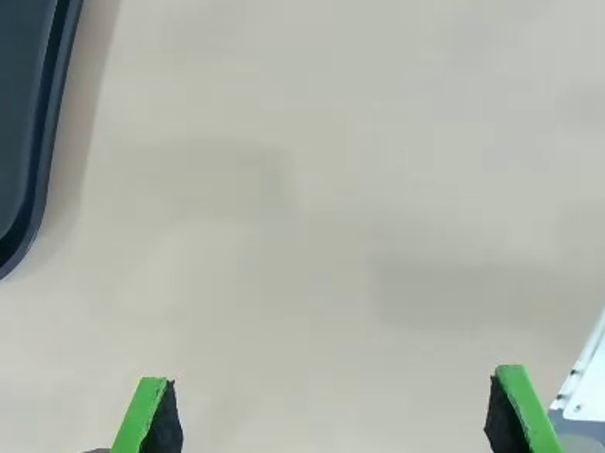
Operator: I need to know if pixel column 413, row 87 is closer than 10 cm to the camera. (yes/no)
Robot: no
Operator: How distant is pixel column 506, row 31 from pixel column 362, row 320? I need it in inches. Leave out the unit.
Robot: 6.1
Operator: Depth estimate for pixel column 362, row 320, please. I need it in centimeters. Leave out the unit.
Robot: 27.6
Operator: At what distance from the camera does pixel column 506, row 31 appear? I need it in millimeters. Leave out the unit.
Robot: 231
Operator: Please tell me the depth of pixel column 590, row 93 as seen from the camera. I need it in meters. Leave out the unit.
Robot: 0.244
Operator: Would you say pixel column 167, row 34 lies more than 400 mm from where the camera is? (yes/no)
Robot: no
